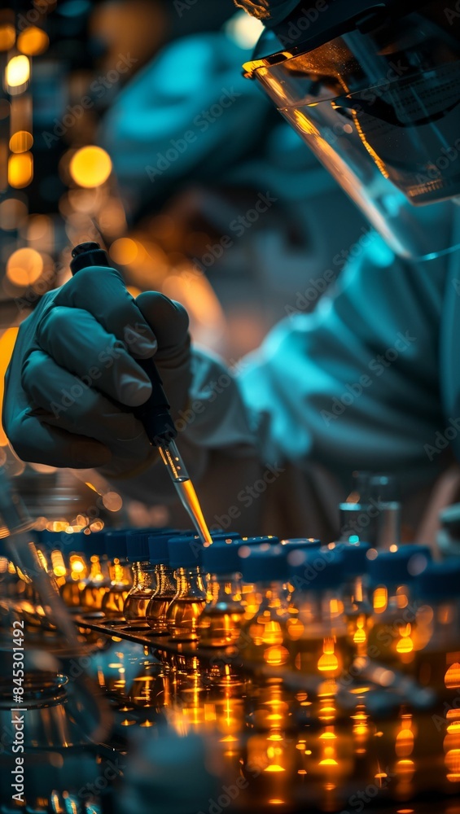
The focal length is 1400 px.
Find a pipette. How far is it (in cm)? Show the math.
Position in the image: (153, 409)
Edges: (85, 243), (207, 544)
Size in pixels = √((207 - 85)² + (544 - 243)²) = 325 px
Actual size ≈ 19.0 cm
Distance = focal length · actual size / size in pixels = 1400 · 19.0 / 325 = 81.8 cm
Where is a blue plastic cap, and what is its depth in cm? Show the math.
Position in the image: (397, 565)
Edges: (368, 573), (431, 555)
Size in pixels = √((431 - 368)² + (573 - 555)²) = 66 px
Actual size ≈ 3.3 cm
Distance = focal length · actual size / size in pixels = 1400 · 3.3 / 66 = 70.0 cm
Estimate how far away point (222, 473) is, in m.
1.196
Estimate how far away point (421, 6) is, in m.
0.742
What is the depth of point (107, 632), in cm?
79.6
